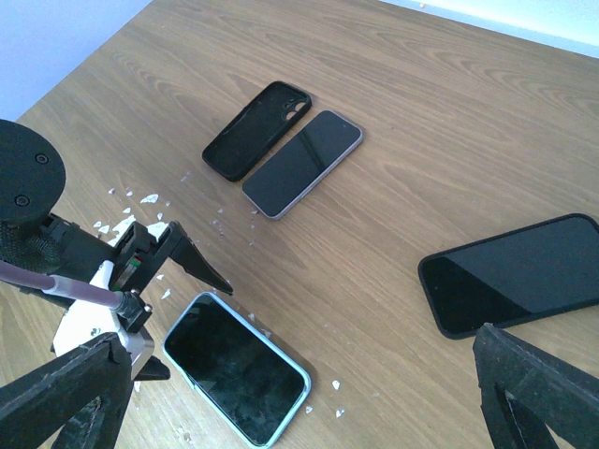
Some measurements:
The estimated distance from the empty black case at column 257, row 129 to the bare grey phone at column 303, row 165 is 0.096 metres.
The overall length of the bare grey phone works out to 0.148 metres.
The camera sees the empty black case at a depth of 0.475 metres.
